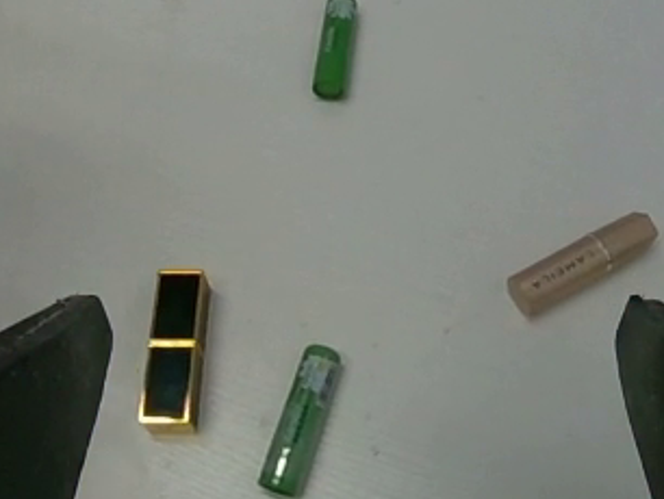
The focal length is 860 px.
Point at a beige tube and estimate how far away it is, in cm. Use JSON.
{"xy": [584, 263], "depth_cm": 41.6}
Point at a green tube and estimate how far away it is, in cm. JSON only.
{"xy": [289, 458], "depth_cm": 37.5}
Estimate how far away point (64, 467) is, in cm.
12.8
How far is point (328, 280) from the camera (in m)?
0.431
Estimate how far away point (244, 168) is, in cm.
46.3
